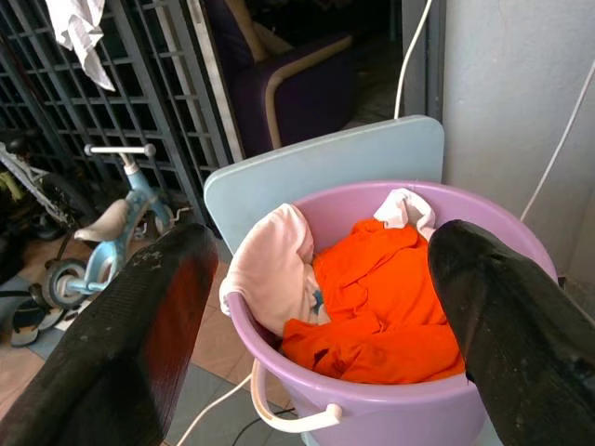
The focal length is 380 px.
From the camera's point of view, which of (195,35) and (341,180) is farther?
(195,35)

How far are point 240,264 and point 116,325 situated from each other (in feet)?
1.258

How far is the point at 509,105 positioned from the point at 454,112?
4.67 inches

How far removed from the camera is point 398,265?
46.2 cm

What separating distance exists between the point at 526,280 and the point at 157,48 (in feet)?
4.592

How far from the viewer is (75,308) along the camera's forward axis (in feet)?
4.298

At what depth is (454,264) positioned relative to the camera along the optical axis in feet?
0.291

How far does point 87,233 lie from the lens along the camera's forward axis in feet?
3.944

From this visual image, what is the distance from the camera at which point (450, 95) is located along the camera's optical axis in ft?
2.940

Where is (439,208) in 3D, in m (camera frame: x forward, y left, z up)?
(0.509, -0.187, 0.022)

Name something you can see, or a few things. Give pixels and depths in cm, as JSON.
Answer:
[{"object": "bucket", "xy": [390, 409], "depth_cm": 27.8}]

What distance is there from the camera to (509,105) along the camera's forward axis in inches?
33.55

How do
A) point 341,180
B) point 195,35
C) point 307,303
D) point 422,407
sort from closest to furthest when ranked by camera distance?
point 422,407
point 307,303
point 341,180
point 195,35

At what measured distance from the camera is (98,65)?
131.7 centimetres

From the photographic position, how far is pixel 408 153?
589mm

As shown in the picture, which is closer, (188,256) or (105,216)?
(188,256)

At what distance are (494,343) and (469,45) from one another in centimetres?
92.4

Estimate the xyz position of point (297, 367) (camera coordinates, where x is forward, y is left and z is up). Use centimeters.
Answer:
(31.3, 0.3, -11.9)
